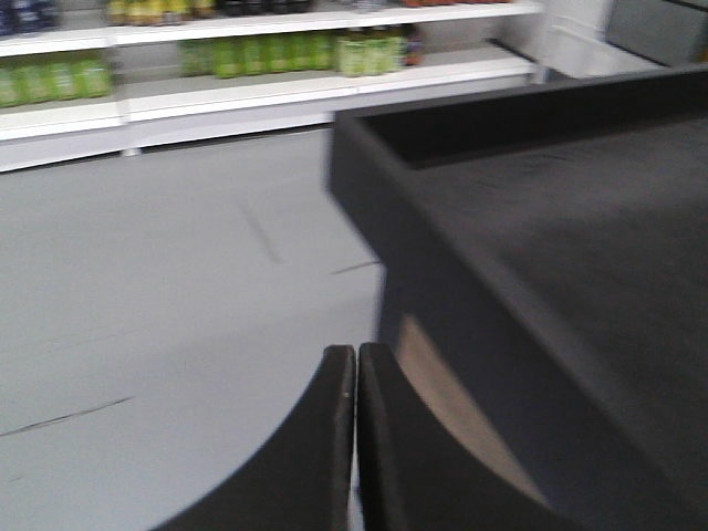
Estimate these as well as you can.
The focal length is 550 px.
The spot at pixel <106, 354> is at a depth of 52.2 in.
The spot at pixel <433, 323> is at a depth of 19.1 in.
The spot at pixel <23, 349> is at a depth of 52.5 in.
